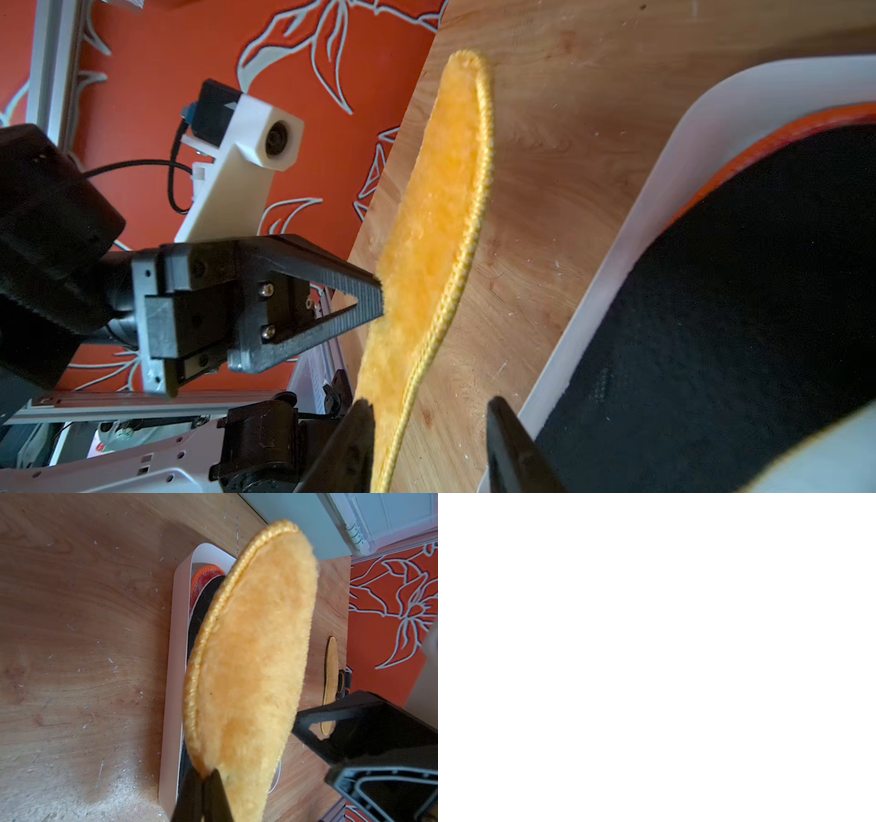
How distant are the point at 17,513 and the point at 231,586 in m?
0.163

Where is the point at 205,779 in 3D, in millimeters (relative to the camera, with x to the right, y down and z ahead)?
(-6, 46, 85)

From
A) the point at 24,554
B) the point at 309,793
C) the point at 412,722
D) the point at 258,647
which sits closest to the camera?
the point at 258,647

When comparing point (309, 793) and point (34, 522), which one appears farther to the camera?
point (309, 793)

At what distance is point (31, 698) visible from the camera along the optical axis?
0.139 meters

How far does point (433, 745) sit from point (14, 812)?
28.6cm

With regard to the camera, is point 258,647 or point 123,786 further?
point 123,786

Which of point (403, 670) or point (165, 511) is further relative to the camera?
point (403, 670)

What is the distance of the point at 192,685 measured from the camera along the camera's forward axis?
81 millimetres

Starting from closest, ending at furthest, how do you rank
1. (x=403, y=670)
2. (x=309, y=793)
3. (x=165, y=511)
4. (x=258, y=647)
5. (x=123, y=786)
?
(x=258, y=647) → (x=123, y=786) → (x=165, y=511) → (x=309, y=793) → (x=403, y=670)

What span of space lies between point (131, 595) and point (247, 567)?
13.9cm

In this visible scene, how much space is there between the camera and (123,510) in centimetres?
18.6

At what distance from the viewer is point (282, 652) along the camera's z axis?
0.117m

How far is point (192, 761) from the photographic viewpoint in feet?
0.269

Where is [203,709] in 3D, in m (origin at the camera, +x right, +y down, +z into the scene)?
(-0.006, 0.019, 0.084)

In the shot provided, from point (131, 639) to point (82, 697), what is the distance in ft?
0.206

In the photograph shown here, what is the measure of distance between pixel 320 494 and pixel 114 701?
324 millimetres

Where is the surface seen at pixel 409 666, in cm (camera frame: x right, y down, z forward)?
(55.3, 2.7, 67.0)

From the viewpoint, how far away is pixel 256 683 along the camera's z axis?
0.104 metres

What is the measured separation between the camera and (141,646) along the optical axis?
0.657ft

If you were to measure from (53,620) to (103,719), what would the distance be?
0.085 meters

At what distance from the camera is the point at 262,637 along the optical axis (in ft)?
0.341

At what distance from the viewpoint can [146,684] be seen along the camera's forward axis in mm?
204
